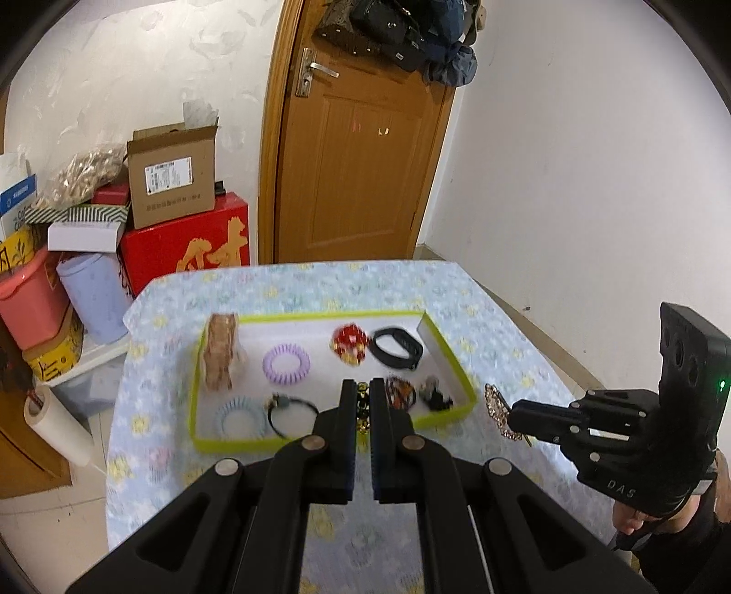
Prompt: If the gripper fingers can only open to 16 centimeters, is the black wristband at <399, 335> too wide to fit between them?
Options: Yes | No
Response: No

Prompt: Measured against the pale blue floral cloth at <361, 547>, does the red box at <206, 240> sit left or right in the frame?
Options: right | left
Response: left

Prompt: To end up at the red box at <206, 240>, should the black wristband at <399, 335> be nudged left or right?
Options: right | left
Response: left

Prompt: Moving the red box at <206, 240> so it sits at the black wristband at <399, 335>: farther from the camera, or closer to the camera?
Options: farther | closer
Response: closer

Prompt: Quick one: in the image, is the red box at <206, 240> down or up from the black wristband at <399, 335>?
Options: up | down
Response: up

